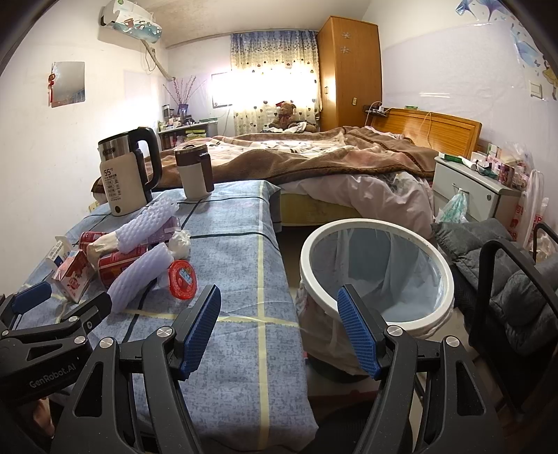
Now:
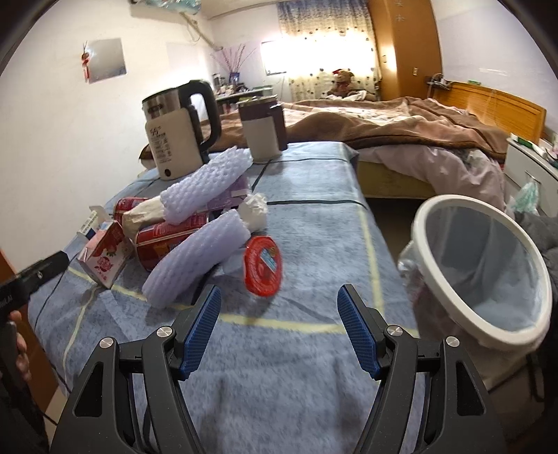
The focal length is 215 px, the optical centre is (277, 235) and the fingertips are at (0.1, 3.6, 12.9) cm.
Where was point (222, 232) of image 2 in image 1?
[155, 258]
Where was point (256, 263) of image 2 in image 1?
[176, 277]
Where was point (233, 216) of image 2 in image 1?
[161, 247]
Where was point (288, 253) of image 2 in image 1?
[202, 272]
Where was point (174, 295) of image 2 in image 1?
[126, 302]
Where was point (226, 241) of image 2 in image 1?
[158, 264]
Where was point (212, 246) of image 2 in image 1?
[149, 267]
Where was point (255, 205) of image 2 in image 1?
[180, 239]
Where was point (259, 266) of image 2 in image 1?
[178, 279]
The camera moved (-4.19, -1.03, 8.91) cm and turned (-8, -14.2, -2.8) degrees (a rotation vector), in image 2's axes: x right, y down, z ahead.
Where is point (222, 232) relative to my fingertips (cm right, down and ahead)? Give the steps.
In image 1: (155, 258)
Lens distortion: too large to triangulate
Depth ≈ 16.2 cm
Right of the camera = (x - centre x) * depth / focal length = (222 - 277) * 16.2 / 215 = -4.1 cm
Down from the camera = (y - centre y) * depth / focal length = (232 - 235) * 16.2 / 215 = -0.2 cm
From the fingertips = (right, down, depth) - fingertips = (-4.1, -0.2, 16.2) - (0.1, 3.6, 12.9) = (-4.2, -3.8, 3.3) cm
Between the fingers? no
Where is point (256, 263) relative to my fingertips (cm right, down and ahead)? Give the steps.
In image 1: (176, 277)
Lens distortion: too large to triangulate
Depth ≈ 15.8 cm
Right of the camera = (x - centre x) * depth / focal length = (256 - 277) * 15.8 / 215 = -1.5 cm
Down from the camera = (y - centre y) * depth / focal length = (263 - 235) * 15.8 / 215 = 2.1 cm
From the fingertips = (right, down, depth) - fingertips = (-1.5, 2.1, 15.8) - (0.1, 3.6, 12.9) = (-1.6, -1.5, 2.9) cm
Between the fingers? no
